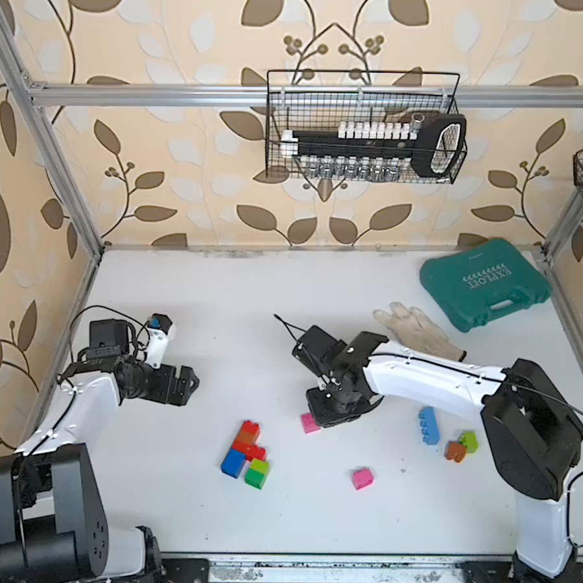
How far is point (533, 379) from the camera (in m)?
0.519
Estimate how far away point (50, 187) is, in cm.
107.0
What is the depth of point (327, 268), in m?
1.251
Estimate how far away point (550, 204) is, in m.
1.158
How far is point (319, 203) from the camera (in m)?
1.152
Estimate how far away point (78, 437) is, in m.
0.495
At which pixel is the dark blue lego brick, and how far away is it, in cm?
(233, 463), 87.9 cm
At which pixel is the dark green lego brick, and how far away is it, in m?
(254, 478), 0.845 m
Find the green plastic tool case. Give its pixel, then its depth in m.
(474, 283), 1.090 m
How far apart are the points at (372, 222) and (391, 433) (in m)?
0.539
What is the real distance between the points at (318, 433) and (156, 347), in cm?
34.8
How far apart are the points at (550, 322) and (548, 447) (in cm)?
66.1
